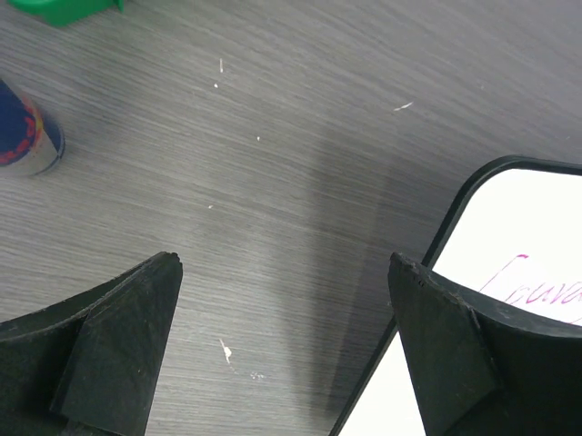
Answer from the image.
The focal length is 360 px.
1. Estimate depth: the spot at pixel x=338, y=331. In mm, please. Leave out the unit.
346
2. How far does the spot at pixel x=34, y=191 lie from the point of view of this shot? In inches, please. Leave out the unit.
10.1
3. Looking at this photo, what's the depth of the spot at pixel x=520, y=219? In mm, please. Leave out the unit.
200
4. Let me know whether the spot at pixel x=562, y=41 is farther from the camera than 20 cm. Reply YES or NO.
YES
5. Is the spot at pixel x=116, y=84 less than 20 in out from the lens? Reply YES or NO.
YES
